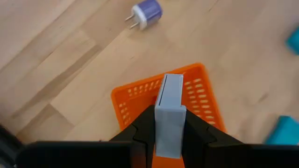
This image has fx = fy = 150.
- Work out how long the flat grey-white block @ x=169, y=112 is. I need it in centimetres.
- 5.7 cm.
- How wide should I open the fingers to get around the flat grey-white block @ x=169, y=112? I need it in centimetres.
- 1.6 cm.
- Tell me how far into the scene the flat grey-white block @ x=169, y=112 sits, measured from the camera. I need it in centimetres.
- 7.8 cm.
